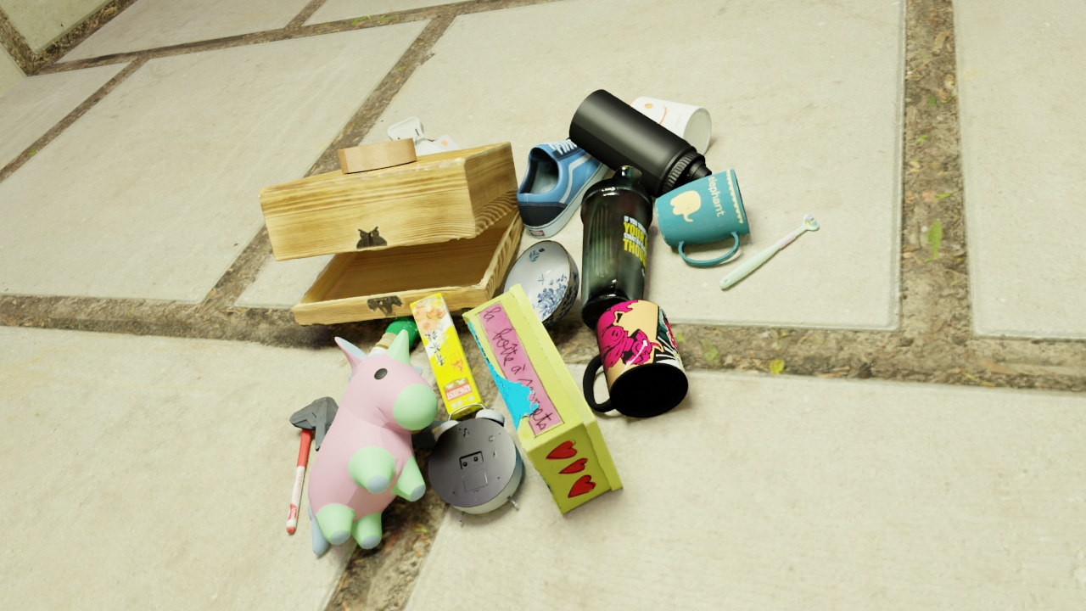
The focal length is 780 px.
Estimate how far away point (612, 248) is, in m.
0.922
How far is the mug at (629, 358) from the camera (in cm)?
83.9
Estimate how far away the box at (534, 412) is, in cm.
81.0
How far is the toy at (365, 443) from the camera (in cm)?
82.3
